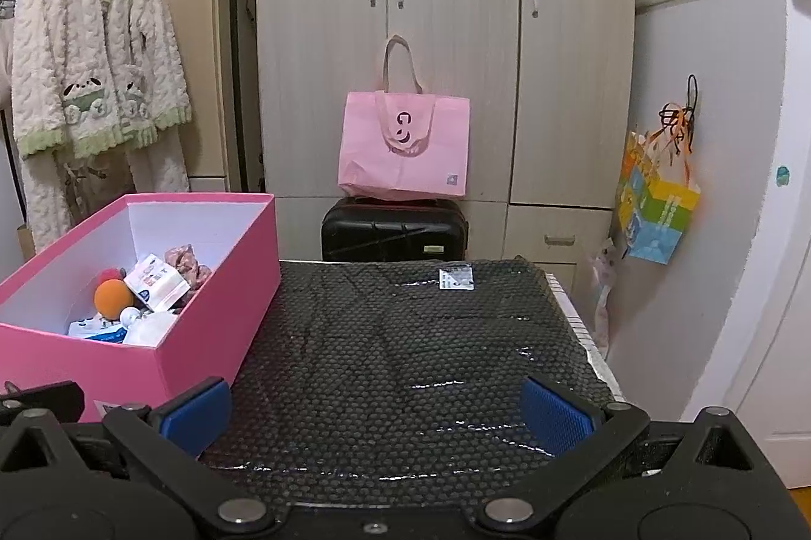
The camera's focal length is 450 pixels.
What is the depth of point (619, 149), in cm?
113.7
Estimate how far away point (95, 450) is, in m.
0.073
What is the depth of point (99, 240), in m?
0.446
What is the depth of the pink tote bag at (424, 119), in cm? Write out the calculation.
Real size ~ 31.1 cm
Endpoints: (344, 113), (469, 123)
Apparent size = sqrt((469 - 344)**2 + (123 - 113)**2) = 125 px
Distance = focal length * real size / apparent size = 450 * 31.1 / 125 = 112.0 cm
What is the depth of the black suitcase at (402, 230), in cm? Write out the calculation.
Real size ~ 35.5 cm
Endpoints: (321, 230), (467, 230)
Apparent size = 467 - 321 = 146 px
Distance = focal length * real size / apparent size = 450 * 35.5 / 146 = 109.4 cm
